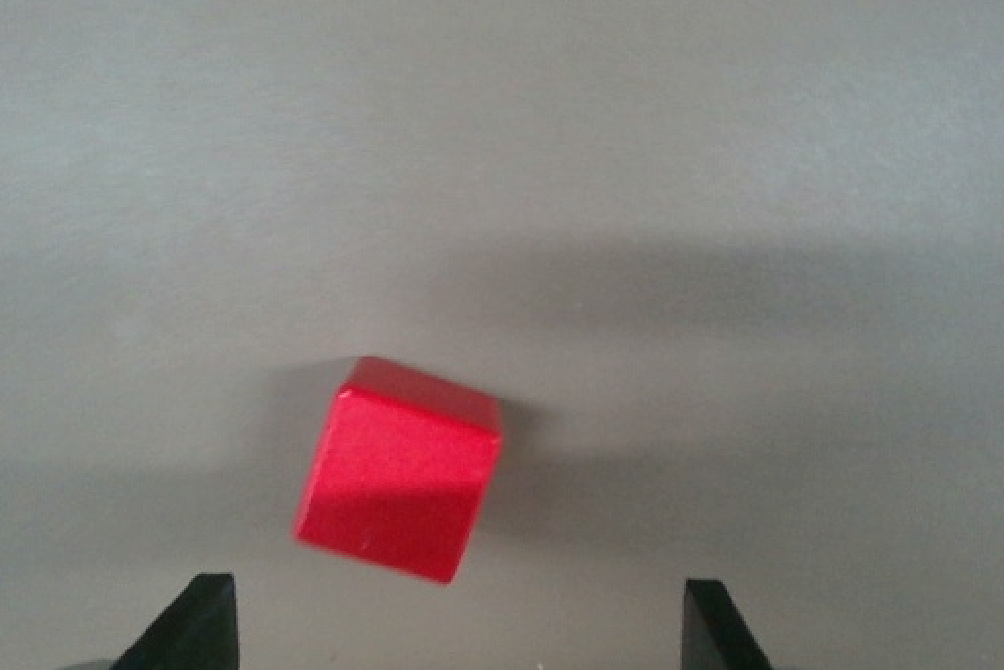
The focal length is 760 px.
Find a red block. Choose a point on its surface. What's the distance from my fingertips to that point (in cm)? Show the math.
Where the fingertips would meet: at (460, 626), depth ≈ 16.4 cm
Red block: at (409, 450), depth ≈ 22.2 cm
Forward = object depth - fingertip depth = 22.2 - 16.4 = 5.8 cm
Right of the fingertips ≈ -1.8 cm
Down from the fingertips ≈ -3.0 cm
Total distance = √(forward² + right² + down²) = √(5.8² + (-1.8)² + (-3.0)²) = 6.8 cm
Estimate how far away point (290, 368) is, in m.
0.263
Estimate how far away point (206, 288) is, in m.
0.257
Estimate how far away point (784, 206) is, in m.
0.262
